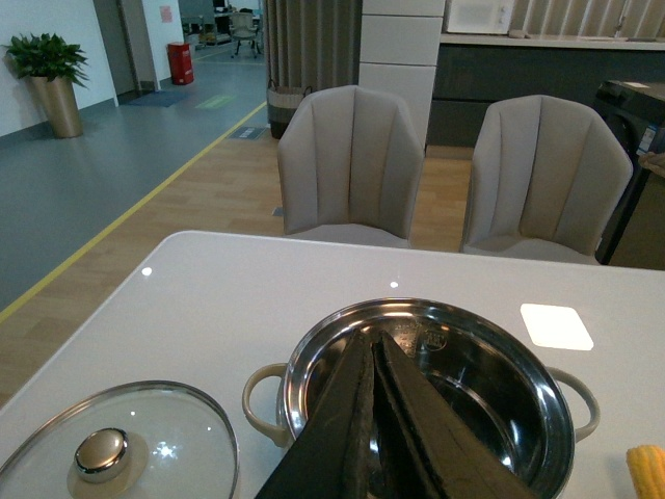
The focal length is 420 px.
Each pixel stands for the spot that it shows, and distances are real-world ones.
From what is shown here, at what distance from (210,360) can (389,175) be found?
100.9 cm

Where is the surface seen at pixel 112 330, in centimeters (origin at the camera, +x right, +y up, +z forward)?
(-33.2, -11.3, 62.6)

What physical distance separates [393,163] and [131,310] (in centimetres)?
98.3

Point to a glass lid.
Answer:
[114,451]

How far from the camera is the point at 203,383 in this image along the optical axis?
0.54m

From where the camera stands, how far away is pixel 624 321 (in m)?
0.66

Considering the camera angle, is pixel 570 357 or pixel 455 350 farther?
pixel 570 357

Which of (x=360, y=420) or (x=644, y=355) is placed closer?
(x=360, y=420)

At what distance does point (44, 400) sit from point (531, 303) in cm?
72.9

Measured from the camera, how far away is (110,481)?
1.242 ft

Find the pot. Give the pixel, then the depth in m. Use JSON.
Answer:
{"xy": [526, 416], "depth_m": 0.374}

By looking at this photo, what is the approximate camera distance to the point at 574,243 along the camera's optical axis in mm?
1408

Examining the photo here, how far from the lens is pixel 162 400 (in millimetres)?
511

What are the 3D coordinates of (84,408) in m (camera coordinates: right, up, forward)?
(-0.296, -0.183, 0.493)

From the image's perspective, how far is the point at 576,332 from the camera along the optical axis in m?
0.64

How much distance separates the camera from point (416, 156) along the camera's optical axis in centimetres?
131.9

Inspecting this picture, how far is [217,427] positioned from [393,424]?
17.86 inches

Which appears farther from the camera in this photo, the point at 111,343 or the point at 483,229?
the point at 483,229

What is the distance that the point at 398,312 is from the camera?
17.38 inches
